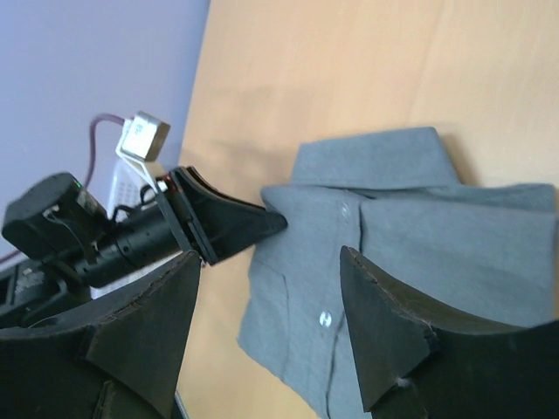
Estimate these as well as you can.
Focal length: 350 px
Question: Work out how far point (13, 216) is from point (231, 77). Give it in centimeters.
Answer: about 35.9cm

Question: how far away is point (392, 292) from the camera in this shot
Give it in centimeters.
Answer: about 9.3cm

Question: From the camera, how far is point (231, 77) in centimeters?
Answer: about 52.9cm

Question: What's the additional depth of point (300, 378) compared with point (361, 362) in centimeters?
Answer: about 18.0cm

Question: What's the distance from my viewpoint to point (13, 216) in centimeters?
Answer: about 27.6cm

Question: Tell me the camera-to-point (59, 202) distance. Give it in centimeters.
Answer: about 27.8cm

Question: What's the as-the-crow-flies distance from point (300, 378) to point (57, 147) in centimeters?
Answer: about 59.4cm

